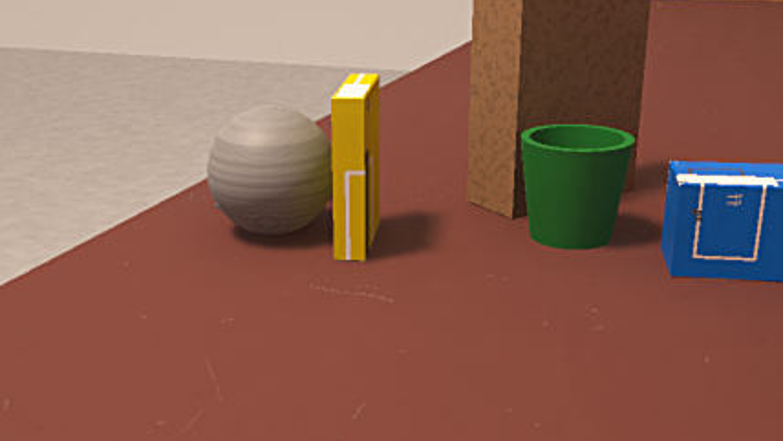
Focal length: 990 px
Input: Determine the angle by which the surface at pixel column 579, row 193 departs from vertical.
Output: roughly 8°
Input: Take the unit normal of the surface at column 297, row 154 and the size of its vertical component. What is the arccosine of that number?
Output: roughly 62°
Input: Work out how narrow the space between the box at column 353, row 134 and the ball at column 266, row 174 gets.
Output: roughly 5 mm
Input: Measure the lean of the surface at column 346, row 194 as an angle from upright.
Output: roughly 0°
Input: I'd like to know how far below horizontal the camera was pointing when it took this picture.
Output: roughly 19°
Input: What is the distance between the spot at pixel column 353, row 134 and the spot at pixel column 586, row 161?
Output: roughly 94 mm
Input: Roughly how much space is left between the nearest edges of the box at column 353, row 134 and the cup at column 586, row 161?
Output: roughly 61 mm
